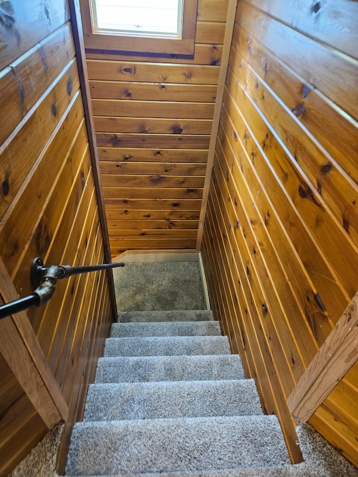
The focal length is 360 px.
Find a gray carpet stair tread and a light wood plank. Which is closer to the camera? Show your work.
Gray carpet stair tread: at (175, 445), depth: about 138.1 cm
Light wood plank: at (152, 72), depth: about 236.1 cm
Depths: 138.1 < 236.1
Closer: gray carpet stair tread
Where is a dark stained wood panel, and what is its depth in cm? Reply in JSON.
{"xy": [152, 91], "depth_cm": 244.6}
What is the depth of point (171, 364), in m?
1.949
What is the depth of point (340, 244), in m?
1.153
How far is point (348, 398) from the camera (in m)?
1.193
